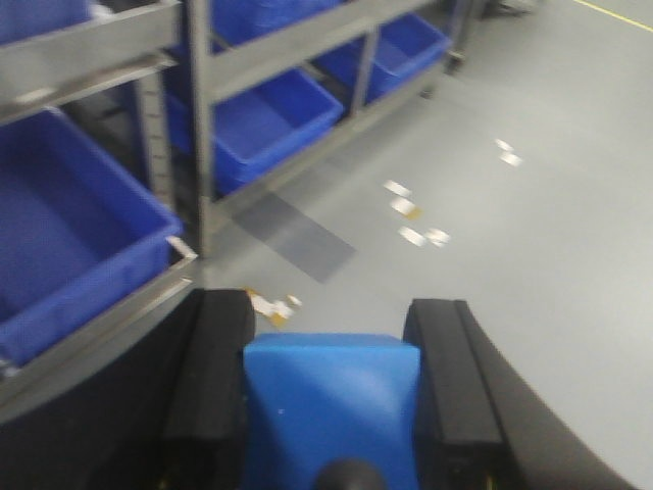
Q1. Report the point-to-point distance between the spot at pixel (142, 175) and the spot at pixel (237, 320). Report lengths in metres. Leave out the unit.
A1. 1.037

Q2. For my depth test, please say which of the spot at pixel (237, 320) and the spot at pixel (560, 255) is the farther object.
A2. spot at pixel (560, 255)

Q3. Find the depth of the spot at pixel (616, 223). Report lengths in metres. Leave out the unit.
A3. 1.678

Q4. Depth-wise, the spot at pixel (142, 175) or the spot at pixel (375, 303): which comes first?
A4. spot at pixel (142, 175)

